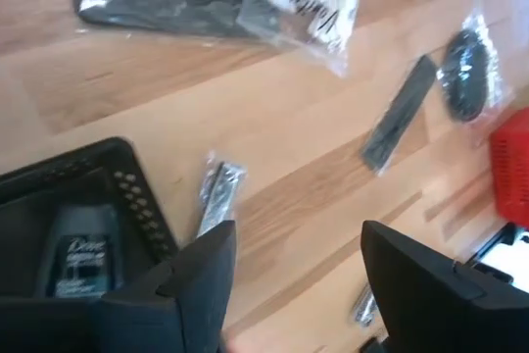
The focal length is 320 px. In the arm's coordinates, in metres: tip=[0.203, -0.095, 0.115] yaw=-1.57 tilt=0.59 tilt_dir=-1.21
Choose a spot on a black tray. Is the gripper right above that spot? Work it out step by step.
Black tray: at (7, 238)
Going straight down, the gripper lands at: (191, 183)
Offset right in the image ≈ -0.100 m
Offset up in the image ≈ -0.020 m
Image right, in the arm's axes = (cos(yaw), sin(yaw)) = (cos(-1.57), sin(-1.57)) = (0.001, -1.000)
Image up, in the arm's axes = (-sin(yaw), cos(yaw)) = (1.000, 0.001)
Move = offset right · image right + offset up · image up = -0.100 · (0.001, -1.000) + (-0.020) · (1.000, 0.001) = (-0.020, 0.100) m
Target = tip + move = (0.203, -0.095) + (-0.020, 0.100) = (0.183, 0.005) m
Distance to move = √((-0.020)² + 0.100²) = 0.102 m
Lined up (within 0.02 m)? 0.102 ≥ 0.02, so no
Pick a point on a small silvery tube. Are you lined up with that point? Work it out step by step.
Small silvery tube: at (219, 191)
Going straight down, the gripper lands at: (191, 183)
Offset right in the image ≈ 0.019 m
Offset up in the image ≈ -0.006 m
Image right, in the arm's axes = (cos(yaw), sin(yaw)) = (cos(-1.57), sin(-1.57)) = (0.001, -1.000)
Image up, in the arm's axes = (-sin(yaw), cos(yaw)) = (1.000, 0.001)
Move = offset right · image right + offset up · image up = 0.019 · (0.001, -1.000) + (-0.006) · (1.000, 0.001) = (-0.006, -0.019) m
Target = tip + move = (0.203, -0.095) + (-0.006, -0.019) = (0.197, -0.114) m
Distance to move = √((-0.006)² + (-0.019)²) = 0.01992 m
Lined up (within 0.02 m)? 0.01992 < 0.02, so yes
